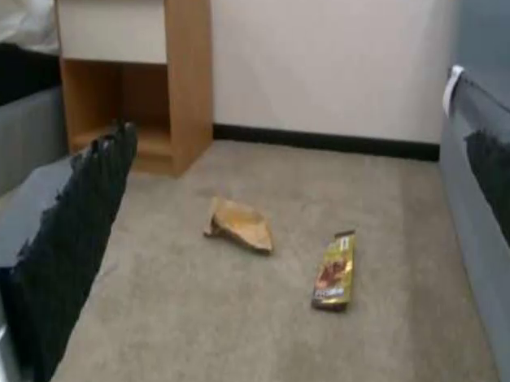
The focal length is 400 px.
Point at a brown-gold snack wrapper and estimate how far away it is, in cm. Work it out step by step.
Position in the image: (332, 293)
Edge pixels: (319, 269), (352, 271)
Span in the image = √((352 − 319)² + (271 − 269)²) = 33 px
Actual span ≈ 7.1 cm
Distance from the camera = focal length × actual span ÷ span in the image = 400 × 7.1 ÷ 33 = 86.1 cm
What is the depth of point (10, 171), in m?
1.166
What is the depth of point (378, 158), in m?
1.397
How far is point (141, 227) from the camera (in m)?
1.018
